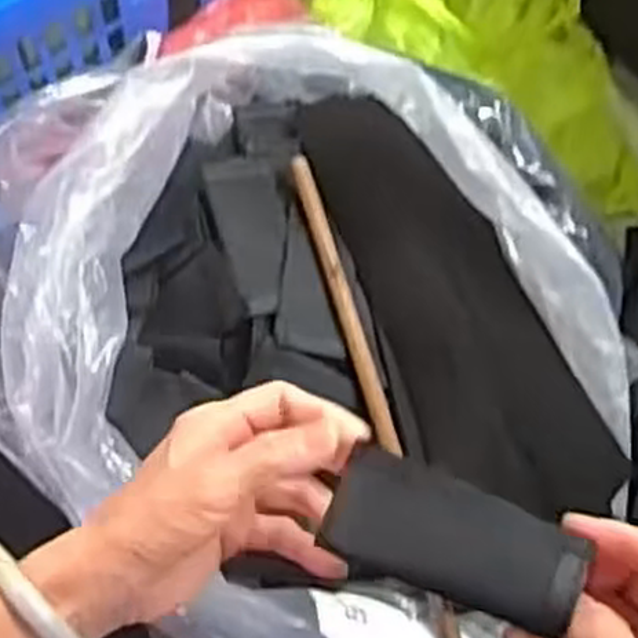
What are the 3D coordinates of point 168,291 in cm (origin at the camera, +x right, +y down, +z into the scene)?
(-9.6, -1.8, 67.5)

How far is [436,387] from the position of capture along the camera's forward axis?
666 millimetres

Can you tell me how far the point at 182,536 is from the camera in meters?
0.428

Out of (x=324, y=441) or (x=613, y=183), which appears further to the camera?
(x=613, y=183)

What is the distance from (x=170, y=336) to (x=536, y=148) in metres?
0.295

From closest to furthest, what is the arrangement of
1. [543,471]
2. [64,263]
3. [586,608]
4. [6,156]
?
1. [586,608]
2. [64,263]
3. [543,471]
4. [6,156]

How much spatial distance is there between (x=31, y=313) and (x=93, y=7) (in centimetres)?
46.1

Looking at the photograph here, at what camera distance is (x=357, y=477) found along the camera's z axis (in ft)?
1.477

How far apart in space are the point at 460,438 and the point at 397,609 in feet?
0.358

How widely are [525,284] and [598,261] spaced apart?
0.094 m

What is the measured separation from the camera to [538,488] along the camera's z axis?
0.630 meters

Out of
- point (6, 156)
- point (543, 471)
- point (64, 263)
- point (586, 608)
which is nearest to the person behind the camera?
point (586, 608)

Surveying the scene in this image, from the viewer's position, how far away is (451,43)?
3.183 feet

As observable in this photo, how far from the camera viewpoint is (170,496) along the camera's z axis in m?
0.424

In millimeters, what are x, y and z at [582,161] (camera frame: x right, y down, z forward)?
(246, -147, 1014)

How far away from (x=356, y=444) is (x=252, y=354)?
0.225 metres

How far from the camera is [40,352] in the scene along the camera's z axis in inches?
22.08

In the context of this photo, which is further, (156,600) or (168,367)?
(168,367)

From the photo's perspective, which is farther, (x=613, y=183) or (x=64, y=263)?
(x=613, y=183)

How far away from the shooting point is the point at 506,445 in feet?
2.110

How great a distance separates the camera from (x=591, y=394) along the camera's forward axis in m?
0.671

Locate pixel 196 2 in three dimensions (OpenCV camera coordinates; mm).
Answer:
(-117, -303, 1008)

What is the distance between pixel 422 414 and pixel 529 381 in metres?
0.069
